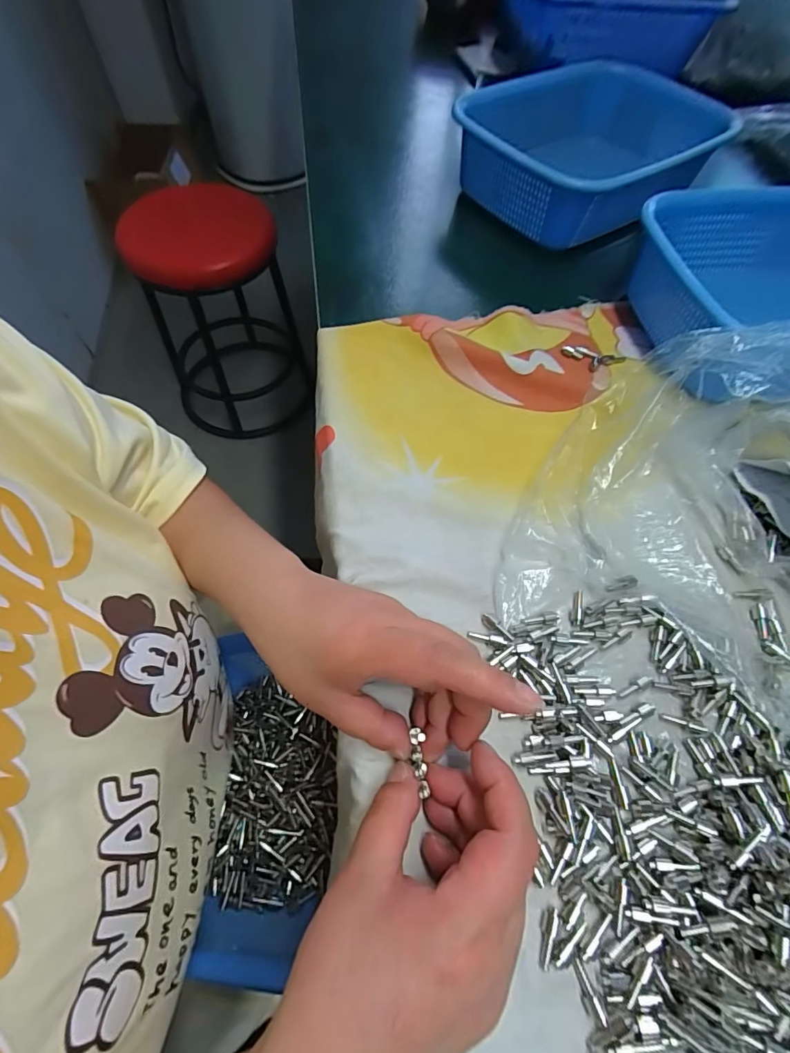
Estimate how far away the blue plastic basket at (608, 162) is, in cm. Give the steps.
Edges: (461, 190), (735, 114)
True span ≈ 30.5 cm
Span in pixels = √((735 − 461)² + (190 − 114)²) = 284 px
Focal length ≈ 450 px
Depth = focal length × true span / span in pixels = 450 × 30.5 / 284 = 48.3 cm
